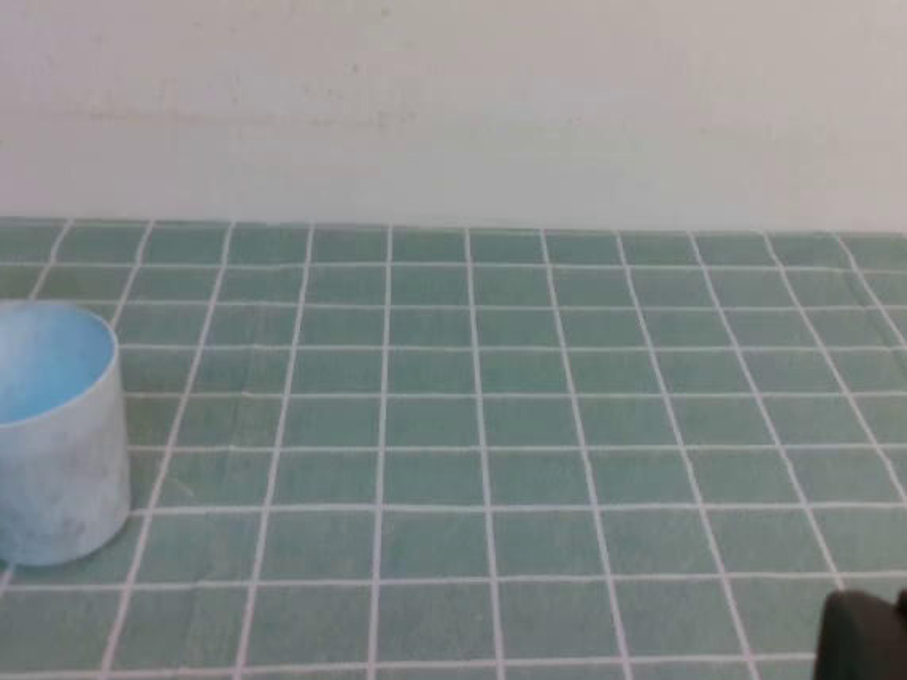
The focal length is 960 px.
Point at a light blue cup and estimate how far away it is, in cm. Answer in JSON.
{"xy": [56, 437], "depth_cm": 33.1}
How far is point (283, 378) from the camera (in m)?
0.467
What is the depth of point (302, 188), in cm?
56.3
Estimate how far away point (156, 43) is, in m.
0.504
